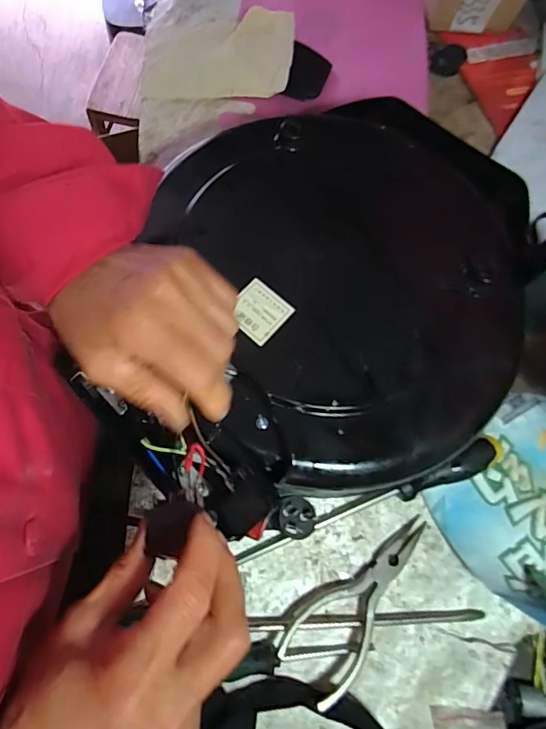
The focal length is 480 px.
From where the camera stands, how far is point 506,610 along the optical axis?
0.444 metres

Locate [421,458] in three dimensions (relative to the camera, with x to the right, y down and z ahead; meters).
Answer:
(0.097, 0.057, 0.362)

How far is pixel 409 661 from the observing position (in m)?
0.433

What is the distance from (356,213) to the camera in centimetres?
43.1

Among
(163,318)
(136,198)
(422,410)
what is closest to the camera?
(163,318)

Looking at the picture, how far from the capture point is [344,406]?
0.354m

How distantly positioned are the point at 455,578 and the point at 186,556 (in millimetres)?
285

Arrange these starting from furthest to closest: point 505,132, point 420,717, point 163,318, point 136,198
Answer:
point 505,132
point 420,717
point 136,198
point 163,318

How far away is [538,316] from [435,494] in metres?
0.196

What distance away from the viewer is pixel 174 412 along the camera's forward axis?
10.31 inches

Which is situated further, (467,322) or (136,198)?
(467,322)

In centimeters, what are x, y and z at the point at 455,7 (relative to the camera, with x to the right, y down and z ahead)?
(22.1, -43.8, 54.4)

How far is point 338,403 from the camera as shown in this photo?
35.4 cm

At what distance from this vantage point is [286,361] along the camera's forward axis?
1.182 feet

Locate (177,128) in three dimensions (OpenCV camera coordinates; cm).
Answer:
(-11.5, -28.3, 51.7)

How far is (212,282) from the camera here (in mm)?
267

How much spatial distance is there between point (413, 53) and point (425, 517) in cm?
51.1

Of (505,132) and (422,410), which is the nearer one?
(422,410)

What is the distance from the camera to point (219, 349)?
0.848ft

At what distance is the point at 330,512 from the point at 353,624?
0.079 meters

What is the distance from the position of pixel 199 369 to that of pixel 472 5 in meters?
0.596

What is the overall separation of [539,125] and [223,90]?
36.2 centimetres

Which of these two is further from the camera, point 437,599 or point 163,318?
point 437,599
